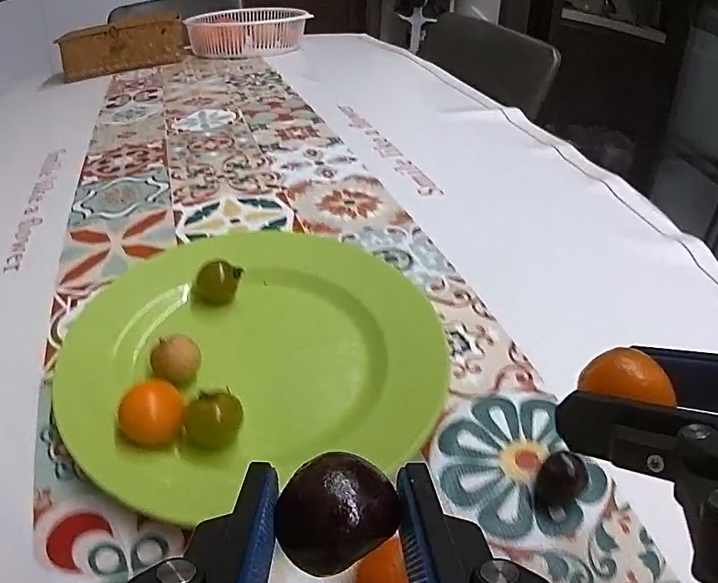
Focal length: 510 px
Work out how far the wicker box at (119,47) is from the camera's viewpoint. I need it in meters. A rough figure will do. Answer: 0.85 meters
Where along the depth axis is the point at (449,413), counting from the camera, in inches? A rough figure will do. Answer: 10 inches
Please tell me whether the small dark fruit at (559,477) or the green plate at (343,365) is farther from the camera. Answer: the green plate
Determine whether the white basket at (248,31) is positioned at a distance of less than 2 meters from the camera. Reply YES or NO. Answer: YES
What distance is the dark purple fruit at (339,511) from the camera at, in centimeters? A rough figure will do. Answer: 10 centimeters
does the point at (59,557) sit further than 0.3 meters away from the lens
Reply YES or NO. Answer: NO
